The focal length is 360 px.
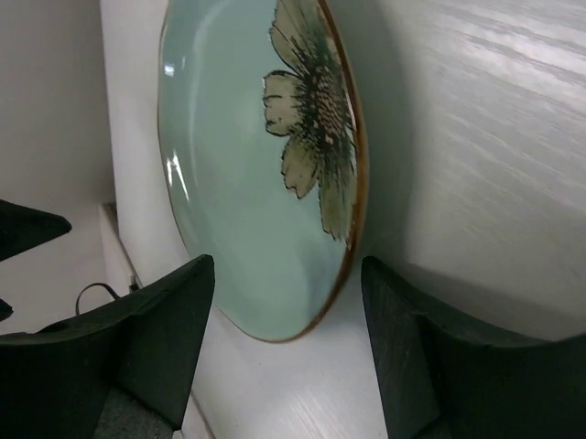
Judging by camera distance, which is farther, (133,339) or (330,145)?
(330,145)

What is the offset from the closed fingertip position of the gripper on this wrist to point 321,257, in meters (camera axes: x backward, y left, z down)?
(-0.013, -0.015, -0.001)

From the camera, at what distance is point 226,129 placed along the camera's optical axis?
0.692 ft

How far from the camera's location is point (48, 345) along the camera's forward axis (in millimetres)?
54

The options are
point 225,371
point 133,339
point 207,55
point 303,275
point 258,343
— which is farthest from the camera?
point 225,371

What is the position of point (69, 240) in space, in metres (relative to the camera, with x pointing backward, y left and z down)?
(-0.671, 0.437, 0.044)

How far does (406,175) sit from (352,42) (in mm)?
53

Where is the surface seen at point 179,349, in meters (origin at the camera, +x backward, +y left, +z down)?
(-0.106, 0.036, 0.039)

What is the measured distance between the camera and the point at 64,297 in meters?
0.741

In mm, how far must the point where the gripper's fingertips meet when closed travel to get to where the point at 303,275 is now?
29

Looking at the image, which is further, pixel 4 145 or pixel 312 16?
pixel 4 145

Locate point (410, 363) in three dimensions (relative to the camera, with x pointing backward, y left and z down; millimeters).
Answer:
(-82, -25, 34)

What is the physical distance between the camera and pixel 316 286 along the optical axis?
169 mm

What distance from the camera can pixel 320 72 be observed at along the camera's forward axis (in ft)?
0.443

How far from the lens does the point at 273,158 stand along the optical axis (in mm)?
177

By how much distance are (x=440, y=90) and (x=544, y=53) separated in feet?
0.091

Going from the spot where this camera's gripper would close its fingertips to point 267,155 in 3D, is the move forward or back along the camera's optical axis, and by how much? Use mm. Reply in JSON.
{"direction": "forward", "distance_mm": 32}

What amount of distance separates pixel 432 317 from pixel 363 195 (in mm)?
52

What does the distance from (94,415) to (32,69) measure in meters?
0.586

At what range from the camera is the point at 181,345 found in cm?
10.9

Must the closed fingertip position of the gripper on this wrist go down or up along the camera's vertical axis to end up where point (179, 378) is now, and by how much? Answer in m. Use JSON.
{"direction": "down", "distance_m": 0.030}

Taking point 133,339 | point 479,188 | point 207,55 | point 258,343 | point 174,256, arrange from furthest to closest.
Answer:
point 174,256, point 258,343, point 207,55, point 479,188, point 133,339

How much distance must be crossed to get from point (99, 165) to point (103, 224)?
111 millimetres

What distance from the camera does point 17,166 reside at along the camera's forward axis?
548 millimetres

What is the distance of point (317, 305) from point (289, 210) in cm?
4.7

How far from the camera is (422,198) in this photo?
0.121m

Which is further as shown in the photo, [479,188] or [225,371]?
[225,371]
